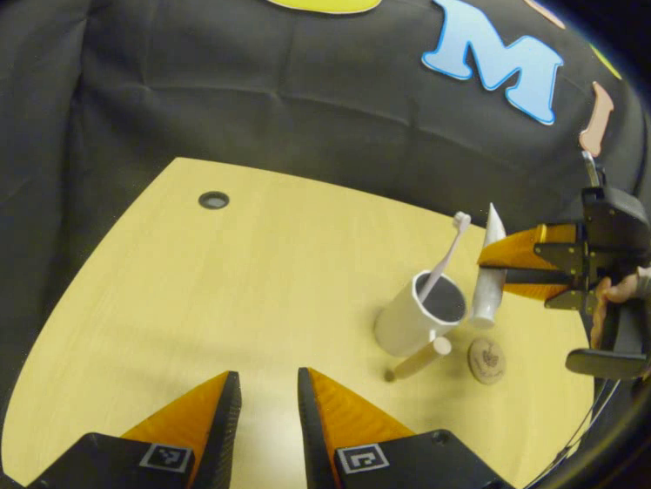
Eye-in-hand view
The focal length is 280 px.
Input: How much larger is the depth of point [78, 238] than that of point [163, 113]? Reply in plain English.
Output: Approximately 0.107 m.
Input: How far away from the viewer does point [365, 290] sit? Reply in plain English.
Output: 0.447 m.
Input: Point [432, 432] further away than point [289, 157]?
Output: no
Input: How far is point [433, 93] from where the picture was taken? Reply in plain English.
Output: 0.535 m, roughly.
Input: How far does point [433, 93] sit from point [289, 157]? Reply in plain English.
Output: Estimated: 0.403 m.
Input: At what distance from the camera does point [305, 113] appear? Reply in plain English.
Output: 0.562 m from the camera.
